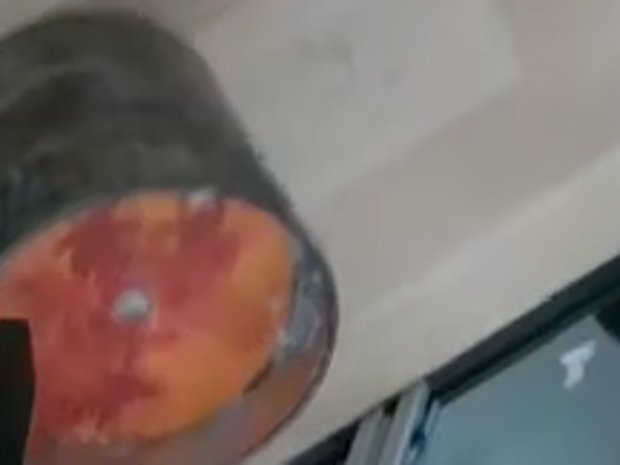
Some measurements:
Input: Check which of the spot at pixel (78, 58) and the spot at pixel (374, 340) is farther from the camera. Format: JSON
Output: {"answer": "spot at pixel (374, 340)"}
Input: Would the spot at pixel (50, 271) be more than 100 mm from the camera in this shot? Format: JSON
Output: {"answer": true}
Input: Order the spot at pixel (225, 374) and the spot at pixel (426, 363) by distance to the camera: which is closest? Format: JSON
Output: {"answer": "spot at pixel (225, 374)"}
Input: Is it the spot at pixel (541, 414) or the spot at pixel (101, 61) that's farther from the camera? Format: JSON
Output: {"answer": "spot at pixel (541, 414)"}
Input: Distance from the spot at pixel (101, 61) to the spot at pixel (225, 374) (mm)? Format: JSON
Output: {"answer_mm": 78}
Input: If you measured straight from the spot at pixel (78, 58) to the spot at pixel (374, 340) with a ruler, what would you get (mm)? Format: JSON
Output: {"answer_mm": 167}
